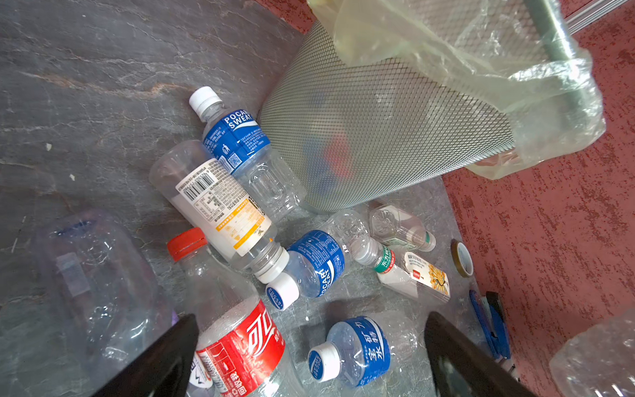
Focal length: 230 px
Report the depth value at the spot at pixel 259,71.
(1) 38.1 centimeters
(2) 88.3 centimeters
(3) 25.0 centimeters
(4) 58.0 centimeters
1
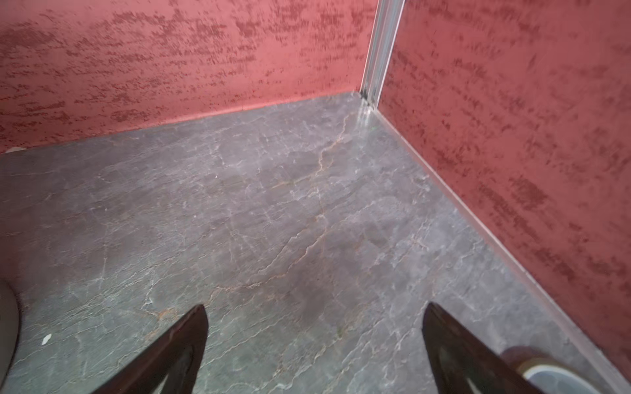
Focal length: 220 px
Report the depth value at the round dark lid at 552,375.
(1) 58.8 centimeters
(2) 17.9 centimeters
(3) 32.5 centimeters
2
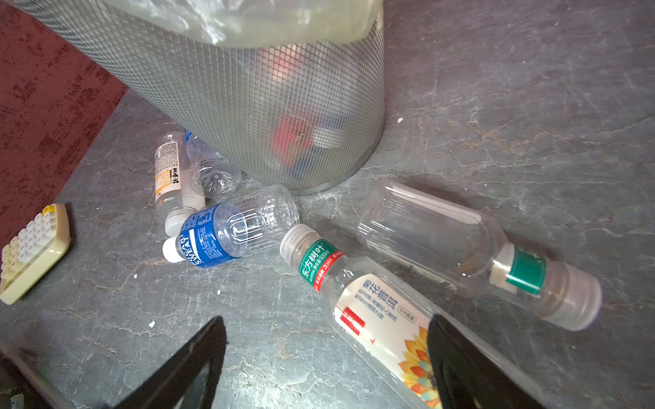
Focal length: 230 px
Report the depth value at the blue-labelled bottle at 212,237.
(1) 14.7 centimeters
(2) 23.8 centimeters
2
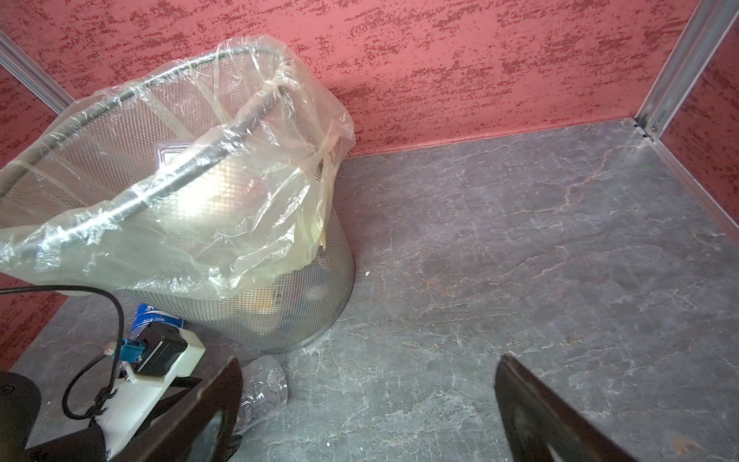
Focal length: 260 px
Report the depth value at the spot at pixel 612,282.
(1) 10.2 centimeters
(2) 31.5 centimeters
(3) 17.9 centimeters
2
